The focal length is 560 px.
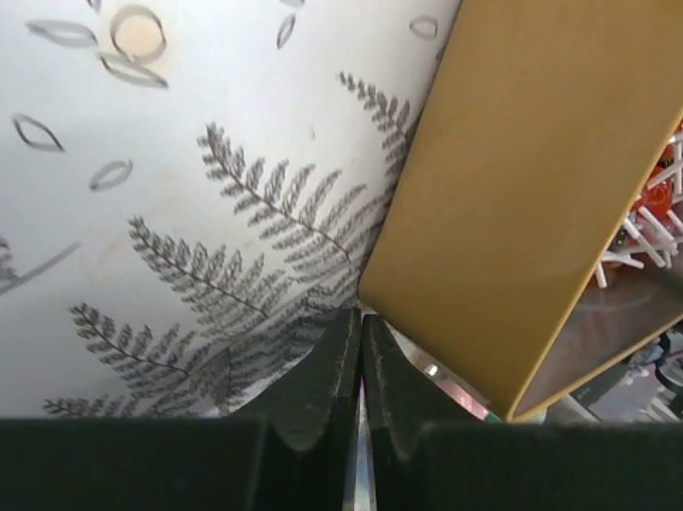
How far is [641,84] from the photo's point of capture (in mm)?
94

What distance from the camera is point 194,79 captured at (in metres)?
0.087

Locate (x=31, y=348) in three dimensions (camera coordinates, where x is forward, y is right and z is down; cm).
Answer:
(9.4, -5.2, 1.6)

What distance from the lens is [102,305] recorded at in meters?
0.099

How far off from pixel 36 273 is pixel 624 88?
0.337 feet

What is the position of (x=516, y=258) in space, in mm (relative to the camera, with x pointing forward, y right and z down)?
(114, 36, 1)

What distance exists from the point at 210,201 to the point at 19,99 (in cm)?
3.5

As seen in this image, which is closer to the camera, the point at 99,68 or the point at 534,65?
the point at 99,68

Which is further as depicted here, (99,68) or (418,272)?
(418,272)

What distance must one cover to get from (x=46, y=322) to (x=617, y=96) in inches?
4.15

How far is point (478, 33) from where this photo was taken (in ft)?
0.366

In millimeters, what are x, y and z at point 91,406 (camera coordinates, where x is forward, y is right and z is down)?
(110, -49, 30)

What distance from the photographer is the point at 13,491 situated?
3.1 cm

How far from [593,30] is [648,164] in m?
0.026

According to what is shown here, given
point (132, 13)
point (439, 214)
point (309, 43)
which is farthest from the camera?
point (439, 214)

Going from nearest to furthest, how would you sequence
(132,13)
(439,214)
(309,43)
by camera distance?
(132,13), (309,43), (439,214)

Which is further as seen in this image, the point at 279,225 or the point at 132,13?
the point at 279,225

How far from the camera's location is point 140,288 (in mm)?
102

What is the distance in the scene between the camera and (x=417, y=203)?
0.420ft

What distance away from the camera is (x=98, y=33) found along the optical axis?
7.5 cm

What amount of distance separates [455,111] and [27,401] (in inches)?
3.91

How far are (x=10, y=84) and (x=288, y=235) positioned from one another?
6.0 cm

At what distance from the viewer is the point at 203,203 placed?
3.97 inches
